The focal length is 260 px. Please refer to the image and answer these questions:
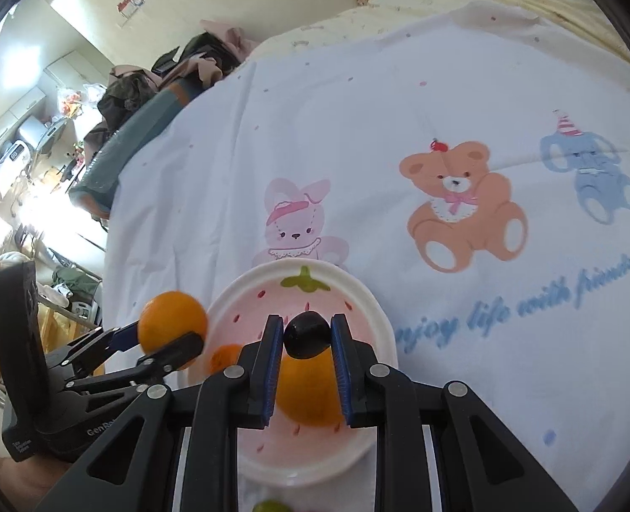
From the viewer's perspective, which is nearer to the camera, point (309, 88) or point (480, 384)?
point (480, 384)

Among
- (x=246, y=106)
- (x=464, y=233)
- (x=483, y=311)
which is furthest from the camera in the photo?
(x=246, y=106)

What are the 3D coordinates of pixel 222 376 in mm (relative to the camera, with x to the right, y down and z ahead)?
(-30, 40, 75)

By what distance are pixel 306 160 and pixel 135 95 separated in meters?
0.648

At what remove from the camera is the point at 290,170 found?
314 millimetres

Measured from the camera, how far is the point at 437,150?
0.737ft

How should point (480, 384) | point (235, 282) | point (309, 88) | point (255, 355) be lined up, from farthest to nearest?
point (309, 88)
point (235, 282)
point (480, 384)
point (255, 355)

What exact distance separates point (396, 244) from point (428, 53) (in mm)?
375

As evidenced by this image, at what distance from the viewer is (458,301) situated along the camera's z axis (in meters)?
0.163

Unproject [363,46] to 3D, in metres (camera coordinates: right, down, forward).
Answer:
(0.110, -0.458, 0.422)

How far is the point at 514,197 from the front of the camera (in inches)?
6.58

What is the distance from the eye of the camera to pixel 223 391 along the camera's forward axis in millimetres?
68

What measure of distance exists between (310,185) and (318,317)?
202 mm

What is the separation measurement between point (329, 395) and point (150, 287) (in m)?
0.327

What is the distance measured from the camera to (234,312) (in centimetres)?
25.3

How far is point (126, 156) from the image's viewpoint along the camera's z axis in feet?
1.345

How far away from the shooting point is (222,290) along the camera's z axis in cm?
27.6

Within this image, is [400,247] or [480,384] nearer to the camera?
[480,384]

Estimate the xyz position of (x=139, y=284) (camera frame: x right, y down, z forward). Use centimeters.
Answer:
(-28.8, 4.6, 35.3)

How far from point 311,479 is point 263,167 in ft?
1.164

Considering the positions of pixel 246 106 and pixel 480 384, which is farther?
pixel 246 106

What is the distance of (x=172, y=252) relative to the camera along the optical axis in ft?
1.142

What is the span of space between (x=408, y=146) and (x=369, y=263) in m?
0.137
